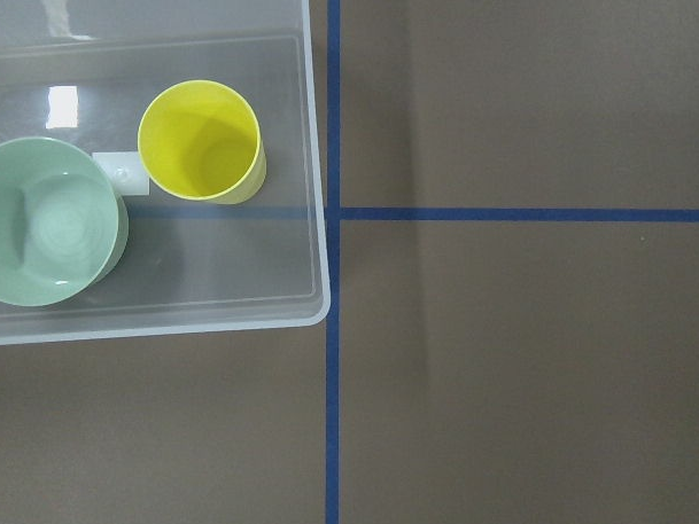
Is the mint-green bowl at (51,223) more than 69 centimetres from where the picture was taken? Nope
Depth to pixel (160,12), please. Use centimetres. 41.2 centimetres
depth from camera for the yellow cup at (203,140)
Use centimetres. 39.6 centimetres
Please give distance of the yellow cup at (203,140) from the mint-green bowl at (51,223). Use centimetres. 13.2 centimetres
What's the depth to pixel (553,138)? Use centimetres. 40.7 centimetres
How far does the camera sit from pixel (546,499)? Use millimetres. 396 millimetres
